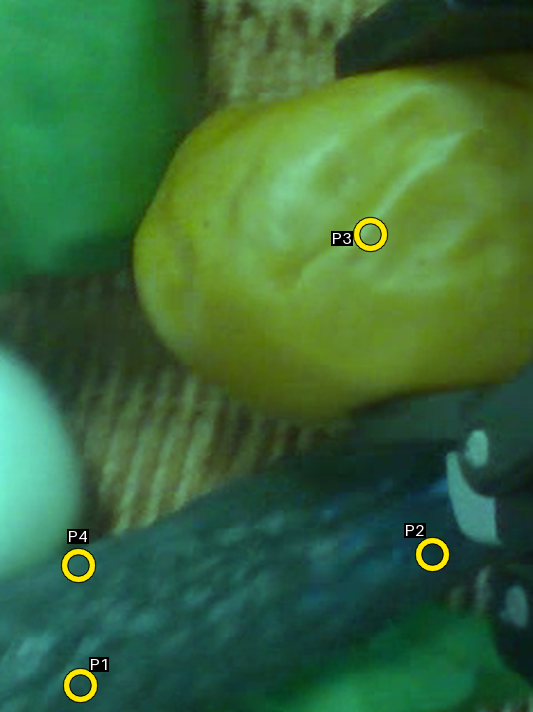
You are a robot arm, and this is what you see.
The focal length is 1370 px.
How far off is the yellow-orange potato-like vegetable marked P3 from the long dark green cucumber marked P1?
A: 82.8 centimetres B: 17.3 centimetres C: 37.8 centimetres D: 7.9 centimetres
D
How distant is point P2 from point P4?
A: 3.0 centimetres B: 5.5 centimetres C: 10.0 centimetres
B
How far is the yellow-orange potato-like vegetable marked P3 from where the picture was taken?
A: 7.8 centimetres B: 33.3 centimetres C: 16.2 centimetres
C
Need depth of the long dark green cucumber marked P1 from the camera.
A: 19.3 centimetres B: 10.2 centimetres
A
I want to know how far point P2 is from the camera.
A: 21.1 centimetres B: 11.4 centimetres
A
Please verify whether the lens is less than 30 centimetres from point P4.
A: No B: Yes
B
